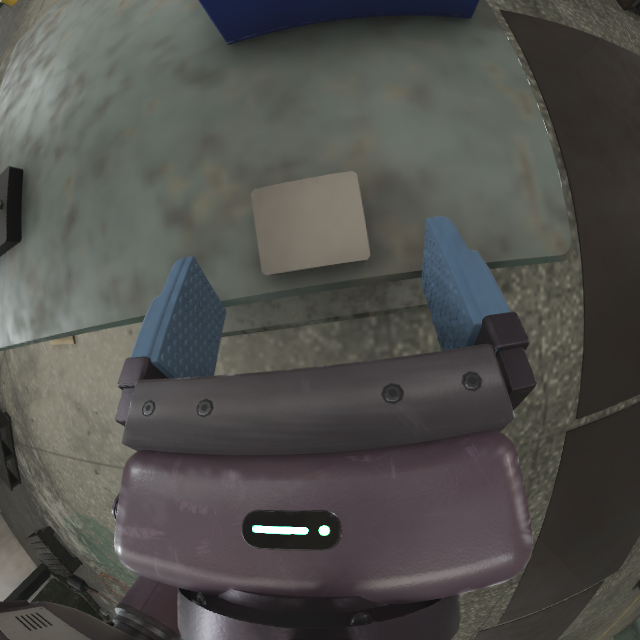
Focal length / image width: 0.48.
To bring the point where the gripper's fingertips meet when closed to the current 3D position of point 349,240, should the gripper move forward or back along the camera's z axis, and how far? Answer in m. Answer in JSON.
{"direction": "forward", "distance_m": 0.030}

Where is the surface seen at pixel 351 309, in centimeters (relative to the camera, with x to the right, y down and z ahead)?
(8.6, -2.9, 84.1)

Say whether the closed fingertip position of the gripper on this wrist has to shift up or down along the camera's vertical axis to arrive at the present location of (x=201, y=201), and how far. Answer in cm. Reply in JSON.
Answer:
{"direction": "up", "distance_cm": 5.9}

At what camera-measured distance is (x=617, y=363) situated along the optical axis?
0.904 metres

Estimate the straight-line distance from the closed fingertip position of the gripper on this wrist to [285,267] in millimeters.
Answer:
40

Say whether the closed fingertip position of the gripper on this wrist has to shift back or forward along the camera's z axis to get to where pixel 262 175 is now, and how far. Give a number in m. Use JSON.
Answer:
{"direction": "forward", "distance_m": 0.054}

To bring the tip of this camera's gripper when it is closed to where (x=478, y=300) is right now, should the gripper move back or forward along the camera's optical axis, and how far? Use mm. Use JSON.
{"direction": "back", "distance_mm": 49}

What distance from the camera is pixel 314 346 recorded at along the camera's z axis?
41.12 inches

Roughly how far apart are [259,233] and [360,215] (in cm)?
5.6

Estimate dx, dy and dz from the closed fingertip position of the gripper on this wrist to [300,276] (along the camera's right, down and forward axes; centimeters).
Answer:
(-0.9, -0.5, 6.1)

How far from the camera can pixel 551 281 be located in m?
0.911

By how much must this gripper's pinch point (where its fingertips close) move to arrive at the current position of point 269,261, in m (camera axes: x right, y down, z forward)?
(-0.025, -0.010, 0.037)

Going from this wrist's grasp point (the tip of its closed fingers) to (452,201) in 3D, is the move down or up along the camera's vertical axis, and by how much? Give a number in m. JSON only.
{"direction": "up", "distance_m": 0.053}

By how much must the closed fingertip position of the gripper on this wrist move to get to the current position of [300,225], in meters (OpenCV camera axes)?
(-0.008, -0.029, 0.032)

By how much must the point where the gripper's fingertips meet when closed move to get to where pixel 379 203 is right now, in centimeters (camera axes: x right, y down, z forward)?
(4.0, -5.0, 4.9)

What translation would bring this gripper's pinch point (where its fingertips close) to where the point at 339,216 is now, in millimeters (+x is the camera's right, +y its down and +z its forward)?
(13, -33, 29)

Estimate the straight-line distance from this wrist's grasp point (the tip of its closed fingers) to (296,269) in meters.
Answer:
0.038

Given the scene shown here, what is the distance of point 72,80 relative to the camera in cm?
18.3

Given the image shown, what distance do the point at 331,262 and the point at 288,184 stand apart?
0.050m

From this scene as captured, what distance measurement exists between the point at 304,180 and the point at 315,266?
0.160 feet
